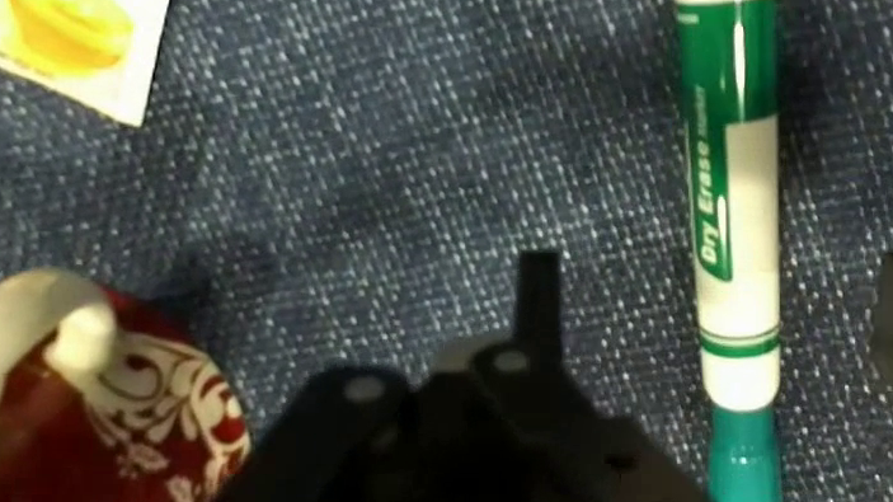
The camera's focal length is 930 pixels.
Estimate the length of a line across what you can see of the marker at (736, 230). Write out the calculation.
Physical span ≈ 1.8 cm
Edge pixels: (690, 231), (778, 230)
Span in the image = √((778 − 690)² + (231 − 230)²) = 88 px
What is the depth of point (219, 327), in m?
0.231
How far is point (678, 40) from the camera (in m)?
0.192
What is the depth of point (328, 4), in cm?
20.0
